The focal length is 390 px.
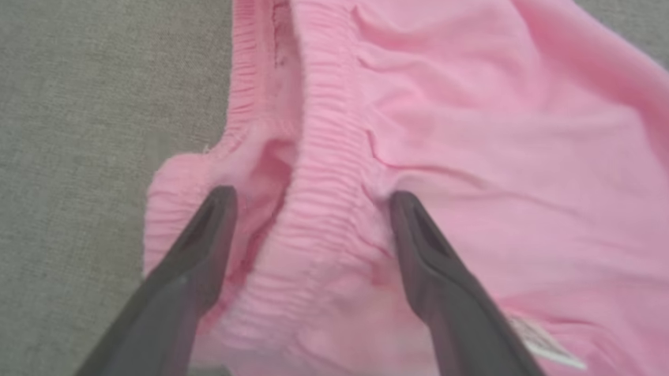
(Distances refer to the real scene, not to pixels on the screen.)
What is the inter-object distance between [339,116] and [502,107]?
0.065 meters

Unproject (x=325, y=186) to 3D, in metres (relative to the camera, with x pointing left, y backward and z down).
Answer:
(0.002, -0.100, 0.000)

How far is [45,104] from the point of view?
158 mm

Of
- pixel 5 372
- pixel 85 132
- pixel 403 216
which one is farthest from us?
pixel 85 132

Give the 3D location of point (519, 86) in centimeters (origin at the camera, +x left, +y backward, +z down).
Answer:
(-6.5, -14.1, -3.6)

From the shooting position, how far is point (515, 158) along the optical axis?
0.427 feet

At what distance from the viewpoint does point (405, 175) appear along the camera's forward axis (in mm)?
121

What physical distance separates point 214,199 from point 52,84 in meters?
0.127

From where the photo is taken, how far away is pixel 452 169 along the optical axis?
4.97 inches

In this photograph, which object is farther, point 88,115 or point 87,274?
point 88,115

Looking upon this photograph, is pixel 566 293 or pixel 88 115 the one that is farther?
pixel 88 115

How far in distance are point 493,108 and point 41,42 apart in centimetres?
20.2

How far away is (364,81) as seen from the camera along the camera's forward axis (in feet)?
0.421

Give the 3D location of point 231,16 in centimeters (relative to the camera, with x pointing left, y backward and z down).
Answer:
(4.9, -17.8, -8.2)

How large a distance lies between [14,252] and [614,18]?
273 millimetres

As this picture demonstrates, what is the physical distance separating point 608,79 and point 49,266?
8.39 inches

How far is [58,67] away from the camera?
0.165 metres

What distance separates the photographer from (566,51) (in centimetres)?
14.4

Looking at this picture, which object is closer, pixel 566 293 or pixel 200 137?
pixel 566 293

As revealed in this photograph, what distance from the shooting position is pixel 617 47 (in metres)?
0.139

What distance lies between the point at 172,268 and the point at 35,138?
0.128 metres

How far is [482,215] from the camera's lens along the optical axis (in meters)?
0.124

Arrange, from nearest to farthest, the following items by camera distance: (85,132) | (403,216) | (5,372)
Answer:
(403,216)
(5,372)
(85,132)
